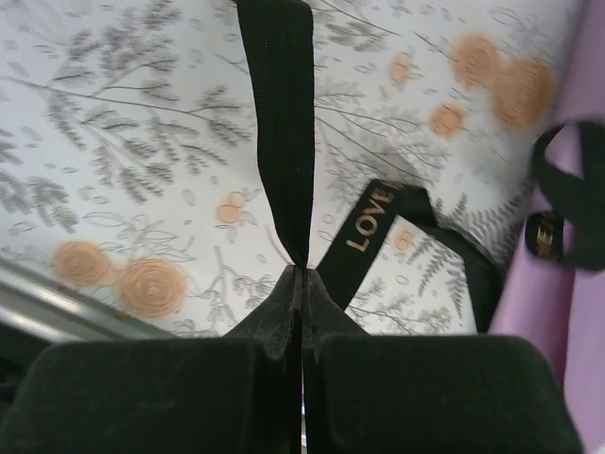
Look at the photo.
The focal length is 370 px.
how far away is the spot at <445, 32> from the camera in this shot roughly 218 mm
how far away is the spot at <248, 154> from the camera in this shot roughly 214 mm
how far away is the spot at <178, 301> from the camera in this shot roughly 229 mm
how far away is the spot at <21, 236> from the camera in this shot roughly 200 mm
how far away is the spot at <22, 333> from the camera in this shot roughly 215 mm
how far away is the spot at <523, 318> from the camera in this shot roughly 258 mm
